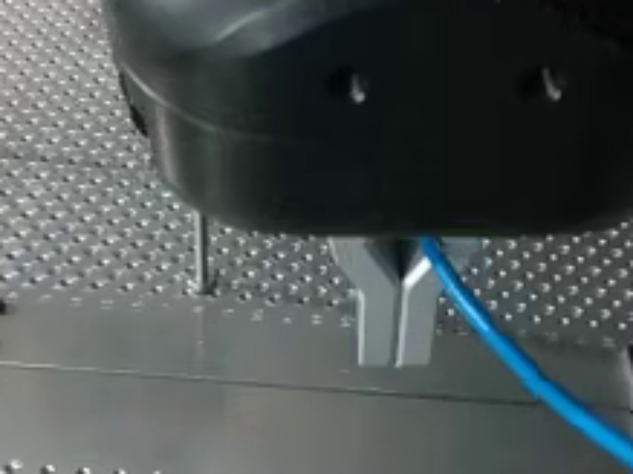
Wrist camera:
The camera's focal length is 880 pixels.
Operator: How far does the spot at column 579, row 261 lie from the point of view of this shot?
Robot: 644 mm.
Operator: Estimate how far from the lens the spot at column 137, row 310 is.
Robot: 577 mm.
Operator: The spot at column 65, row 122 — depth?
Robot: 702 mm.
